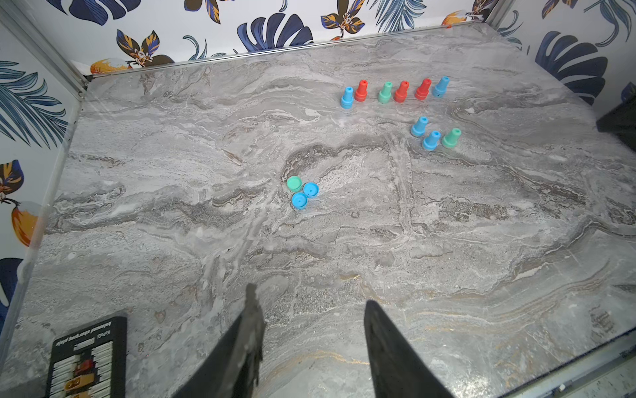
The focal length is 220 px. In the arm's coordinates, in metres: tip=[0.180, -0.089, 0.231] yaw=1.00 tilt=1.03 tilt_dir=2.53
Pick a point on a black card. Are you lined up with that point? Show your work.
Black card: at (86, 358)
Where the gripper would land if lowered straight down: (304, 329)
Offset right in the picture ≈ -0.244 m
Offset up in the picture ≈ -0.026 m
Picture right, in the arm's axes = (cos(yaw), sin(yaw)) = (cos(1.00), sin(1.00)) = (0.540, 0.841)
Picture up, in the arm's axes = (-sin(yaw), cos(yaw)) = (-0.841, 0.540)
Move = offset right * picture right + offset up * picture up = -0.244 * (0.540, 0.841) + (-0.026) * (-0.841, 0.540) = (-0.110, -0.219) m
Goal = tip + move = (0.180, -0.089) + (-0.110, -0.219) = (0.070, -0.308) m
Distance to move = sqrt((-0.110)^2 + (-0.219)^2) = 0.245 m
Lined up (within 0.02 m)? 0.245 >= 0.02, so no
